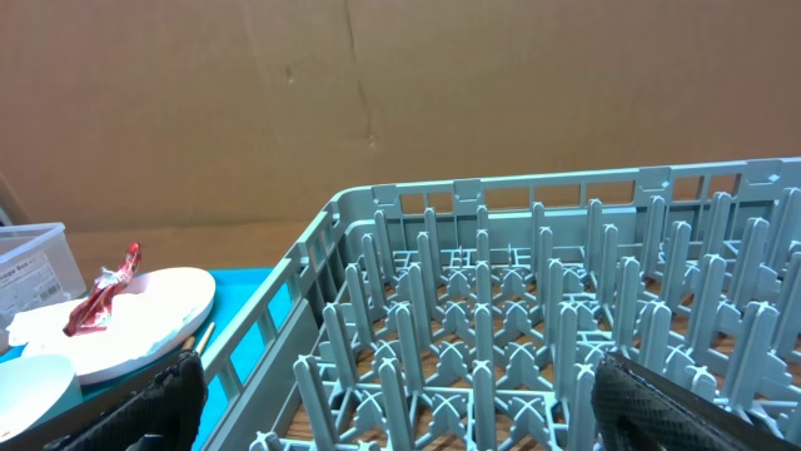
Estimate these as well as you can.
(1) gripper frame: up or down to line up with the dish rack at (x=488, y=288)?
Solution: Down.
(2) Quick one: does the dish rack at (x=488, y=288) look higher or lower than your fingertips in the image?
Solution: Higher.
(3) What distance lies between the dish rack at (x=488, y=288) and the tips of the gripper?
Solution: ~0.293 m.
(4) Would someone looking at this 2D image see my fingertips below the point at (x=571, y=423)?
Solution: No.
